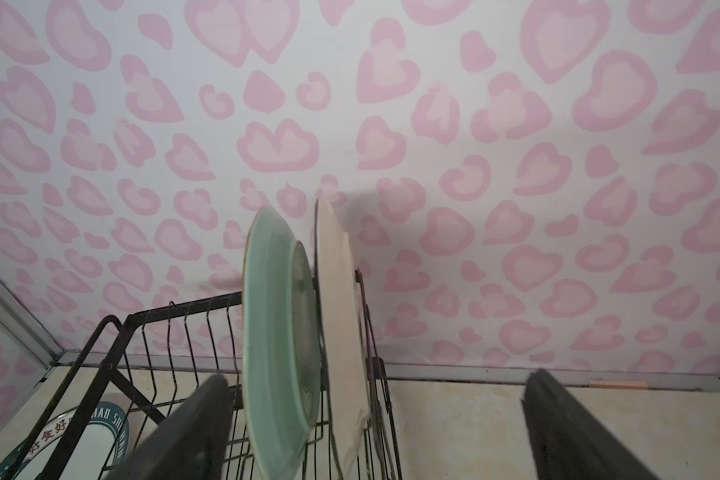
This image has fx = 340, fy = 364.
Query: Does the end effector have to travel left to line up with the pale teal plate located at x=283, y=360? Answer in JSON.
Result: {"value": true}
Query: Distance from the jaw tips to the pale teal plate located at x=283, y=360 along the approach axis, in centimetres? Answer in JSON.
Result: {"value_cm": 9.0}
